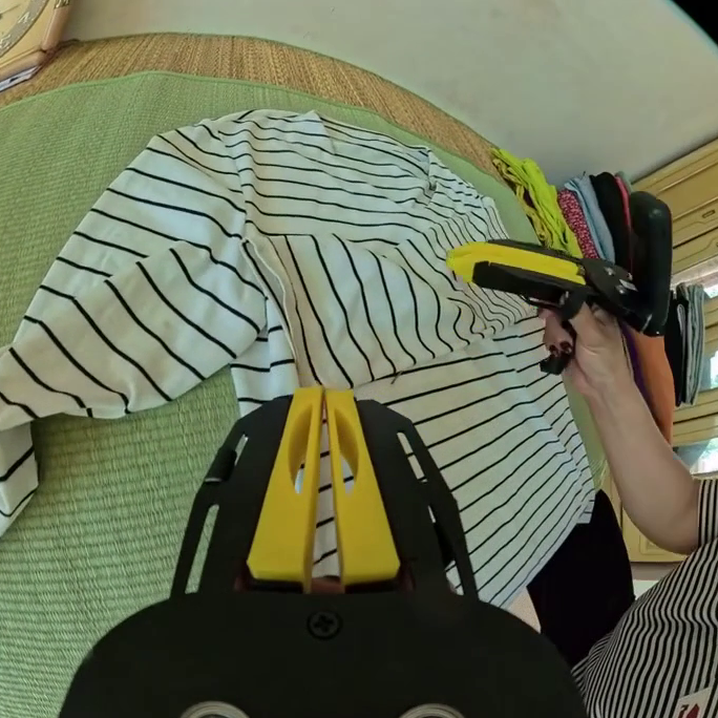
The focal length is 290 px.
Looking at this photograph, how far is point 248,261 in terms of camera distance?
236 mm

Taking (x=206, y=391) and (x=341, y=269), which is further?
(x=341, y=269)

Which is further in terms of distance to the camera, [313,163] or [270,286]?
[313,163]

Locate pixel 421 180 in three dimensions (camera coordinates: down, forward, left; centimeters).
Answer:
(-29.6, 44.1, -10.8)

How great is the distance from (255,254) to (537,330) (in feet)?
1.611

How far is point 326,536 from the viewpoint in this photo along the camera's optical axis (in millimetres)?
202

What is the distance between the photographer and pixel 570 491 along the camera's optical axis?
42.8 cm

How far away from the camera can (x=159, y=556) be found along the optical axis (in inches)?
5.61

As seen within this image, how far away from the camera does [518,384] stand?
0.409 m

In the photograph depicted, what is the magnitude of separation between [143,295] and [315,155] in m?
0.284

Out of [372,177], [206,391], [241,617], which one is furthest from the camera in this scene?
[372,177]

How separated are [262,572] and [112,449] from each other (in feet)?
0.602

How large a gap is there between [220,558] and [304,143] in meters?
0.440

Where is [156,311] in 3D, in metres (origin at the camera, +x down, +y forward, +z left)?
(-0.043, 0.200, 0.159)

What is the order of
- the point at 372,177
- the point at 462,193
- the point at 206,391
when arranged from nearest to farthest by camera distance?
the point at 206,391 < the point at 372,177 < the point at 462,193

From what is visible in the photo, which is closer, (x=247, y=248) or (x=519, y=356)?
(x=247, y=248)

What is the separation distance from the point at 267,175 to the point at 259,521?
34.7 centimetres

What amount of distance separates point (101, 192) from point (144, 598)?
36.3 centimetres

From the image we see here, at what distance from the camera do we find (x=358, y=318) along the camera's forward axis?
28.5cm

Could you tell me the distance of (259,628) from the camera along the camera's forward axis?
0.037 meters

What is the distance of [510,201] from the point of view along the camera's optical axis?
0.707 metres

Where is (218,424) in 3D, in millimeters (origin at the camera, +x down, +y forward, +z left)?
(47, 200, 105)

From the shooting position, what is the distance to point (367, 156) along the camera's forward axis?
395 mm
